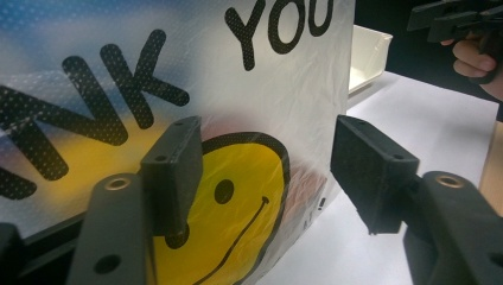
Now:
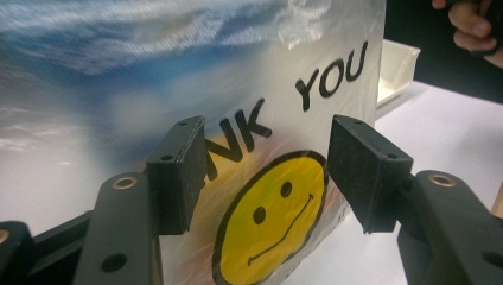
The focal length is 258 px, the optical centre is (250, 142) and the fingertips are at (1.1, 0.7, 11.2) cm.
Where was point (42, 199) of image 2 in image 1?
out of view
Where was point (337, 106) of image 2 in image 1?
[298, 69]
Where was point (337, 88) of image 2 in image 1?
[296, 40]
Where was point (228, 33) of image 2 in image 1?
out of view
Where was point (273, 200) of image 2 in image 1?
[202, 208]
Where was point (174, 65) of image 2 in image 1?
out of view
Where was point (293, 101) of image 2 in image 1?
[225, 49]
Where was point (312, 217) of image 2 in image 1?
[267, 229]
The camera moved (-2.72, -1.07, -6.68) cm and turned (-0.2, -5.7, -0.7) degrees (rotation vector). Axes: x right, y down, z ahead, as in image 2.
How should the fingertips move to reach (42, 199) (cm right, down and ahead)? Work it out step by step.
Match in image 1: out of view, so can't triangulate
Depth ≈ 8.9 cm
Right of the camera = (x - centre x) * depth / focal length = (42 - 250) * 8.9 / 258 = -7.2 cm
Down from the camera = (y - centre y) * depth / focal length = (199 - 142) * 8.9 / 258 = 2.0 cm
Offset = (right, down, depth) - fingertips = (-7.2, 2.0, 8.9) - (1.1, 0.7, 11.2) = (-8.3, 1.3, -2.3) cm
Would the fingertips close on that exact spot? no
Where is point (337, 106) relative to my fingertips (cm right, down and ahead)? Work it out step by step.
Match in image 1: (298, 69)
Lens distortion: small
With the camera's turn undone = (298, 69) rotated by (0.2, 5.7, 0.7) degrees = (326, 67)
Shift in y = 67 - 106 = -39 px
Pixels from centre = 67 - 142 = -75 px
Depth = (focal length * move down - pixels from centre * move ahead) / shift = (258 * (-1.07) - (-75) * (-6.68)) / (-39) = (-276.06 - 501) / (-39) = -777.06 / (-39) = 19.9 cm
Right of the camera = (x - centre x) * depth / focal length = (337 - 250) * 19.9 / 258 = 6.7 cm
Down from the camera = (y - centre y) * depth / focal length = (106 - 142) * 19.9 / 258 = -2.8 cm
Offset = (right, down, depth) - fingertips = (6.7, -2.8, 19.9) - (1.1, 0.7, 11.2) = (5.6, -3.5, 8.7) cm
Would the fingertips close on that exact spot? no
